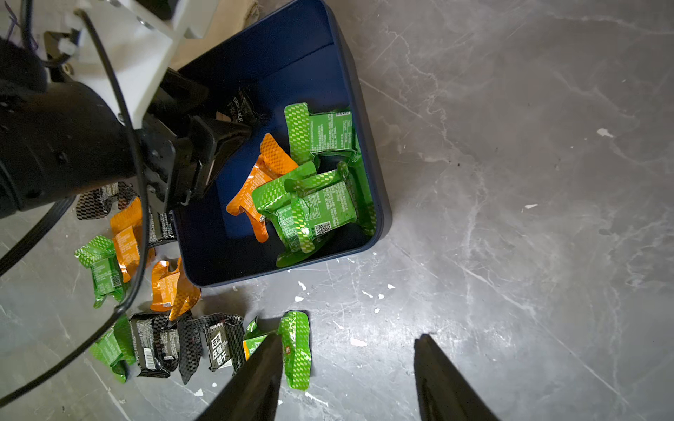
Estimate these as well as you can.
left or right from the fingertips to the orange packet at (127, 221):
left
tool-frame planar TCP move to the navy storage box at (289, 57):
left by 5.5 cm and up by 11.0 cm
lateral correction for the green packet at (97, 258):
left by 33.2 cm
the navy storage box at (289, 57) depth:
23.7 cm
the green packet at (97, 258) ahead of fingertips along the gripper's axis:
19.3 cm
the orange packet at (127, 221) distance along gripper axis:
21.2 cm
